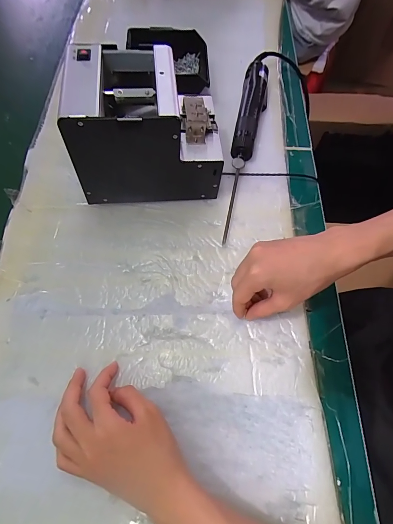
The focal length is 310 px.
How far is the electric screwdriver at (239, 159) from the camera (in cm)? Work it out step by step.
Edge pixels: (260, 60), (225, 244)
Actual size across the view ≈ 28.9 cm
Size in the image = √((260 - 225)² + (244 - 60)²) = 187 px
Depth = focal length × actual size / size in the image = 310 × 28.9 / 187 = 47.9 cm
